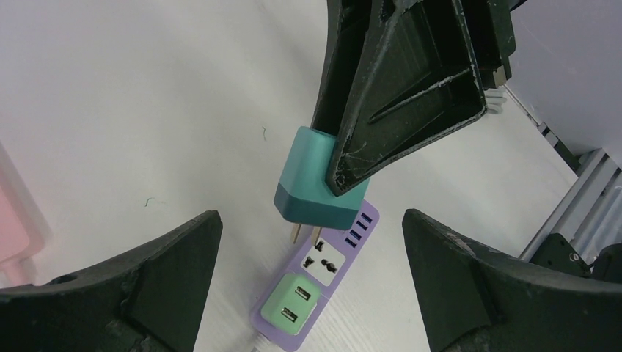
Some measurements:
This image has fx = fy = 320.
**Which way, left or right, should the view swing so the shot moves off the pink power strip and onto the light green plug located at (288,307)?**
Right.

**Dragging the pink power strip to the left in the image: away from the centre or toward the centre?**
Away from the centre.

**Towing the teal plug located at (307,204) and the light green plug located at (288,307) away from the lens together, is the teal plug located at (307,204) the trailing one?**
Yes.

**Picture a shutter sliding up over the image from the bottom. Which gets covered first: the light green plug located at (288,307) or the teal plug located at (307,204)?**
The light green plug.

